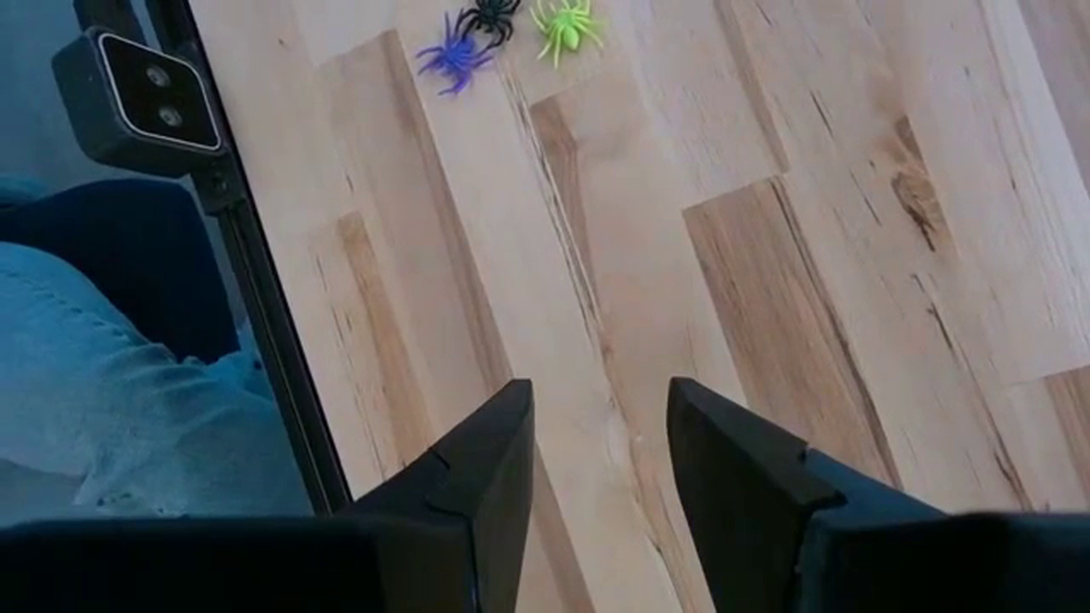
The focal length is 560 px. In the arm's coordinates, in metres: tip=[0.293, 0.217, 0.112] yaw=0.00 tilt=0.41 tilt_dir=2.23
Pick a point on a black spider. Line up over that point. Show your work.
Black spider: at (498, 28)
Spot straight below the gripper: (658, 342)
Offset right in the picture ≈ -0.068 m
Offset up in the picture ≈ 0.132 m
Picture right, in the arm's axes = (cos(yaw), sin(yaw)) = (cos(0.00), sin(0.00)) = (1.000, 0.000)
Picture up, in the arm's axes = (-sin(yaw), cos(yaw)) = (0.000, 1.000)
Move = offset right × picture right + offset up × picture up = -0.068 × (1.000, 0.000) + 0.132 × (0.000, 1.000) = (-0.068, 0.132) m
New position = tip + move = (0.293, 0.217) + (-0.068, 0.132) = (0.225, 0.349) m
Distance to move = √((-0.068)² + 0.132²) = 0.148 m
Already lined up (within 0.02 m)? 0.148 ≥ 0.02, so no
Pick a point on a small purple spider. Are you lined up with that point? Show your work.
Small purple spider: at (455, 60)
Spot straight below the gripper: (658, 342)
Offset right in the picture ≈ -0.088 m
Offset up in the picture ≈ 0.120 m
Picture right, in the arm's axes = (cos(yaw), sin(yaw)) = (cos(0.00), sin(0.00)) = (1.000, 0.000)
Picture up, in the arm's axes = (-sin(yaw), cos(yaw)) = (0.000, 1.000)
Move = offset right × picture right + offset up × picture up = -0.088 × (1.000, 0.000) + 0.120 × (0.000, 1.000) = (-0.088, 0.120) m
New position = tip + move = (0.293, 0.217) + (-0.088, 0.120) = (0.205, 0.337) m
Distance to move = √((-0.088)² + 0.120²) = 0.149 m
Lined up (within 0.02 m)? 0.149 ≥ 0.02, so no
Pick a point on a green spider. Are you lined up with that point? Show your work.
Green spider: at (566, 26)
Spot straight below the gripper: (658, 342)
Offset right in the picture ≈ -0.039 m
Offset up in the picture ≈ 0.129 m
Picture right, in the arm's axes = (cos(yaw), sin(yaw)) = (cos(0.00), sin(0.00)) = (1.000, 0.000)
Picture up, in the arm's axes = (-sin(yaw), cos(yaw)) = (0.000, 1.000)
Move = offset right × picture right + offset up × picture up = -0.039 × (1.000, 0.000) + 0.129 × (0.000, 1.000) = (-0.039, 0.129) m
New position = tip + move = (0.293, 0.217) + (-0.039, 0.129) = (0.254, 0.346) m
Distance to move = √((-0.039)² + 0.129²) = 0.135 m
Lined up (within 0.02 m)? 0.135 ≥ 0.02, so no
